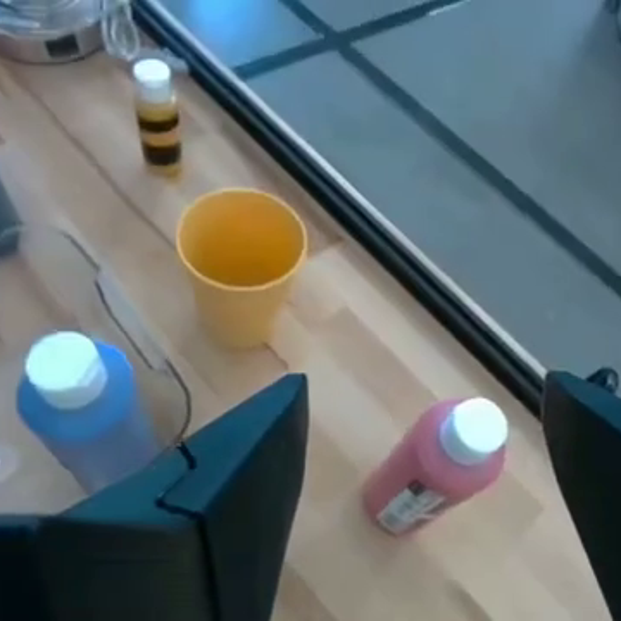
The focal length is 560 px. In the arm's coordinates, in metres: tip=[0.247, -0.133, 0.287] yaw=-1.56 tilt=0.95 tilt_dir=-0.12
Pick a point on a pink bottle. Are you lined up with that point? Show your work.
Pink bottle: pixel (437, 464)
Going straight down, the gripper lands at: (321, 588)
Offset right in the image ≈ 0.044 m
Offset up in the image ≈ 0.042 m
Image right, in the arm's axes = (cos(yaw), sin(yaw)) = (cos(-1.56), sin(-1.56)) = (0.011, -1.000)
Image up, in the arm's axes = (-sin(yaw), cos(yaw)) = (1.000, 0.011)
Move = offset right * image right + offset up * image up = 0.044 * (0.011, -1.000) + 0.042 * (1.000, 0.011) = (0.042, -0.044) m
Goal = tip + move = (0.247, -0.133) + (0.042, -0.044) = (0.289, -0.177) m
Distance to move = sqrt(0.042^2 + (-0.044)^2) = 0.061 m
Lined up (within 0.02 m)? 0.061 >= 0.02, so no
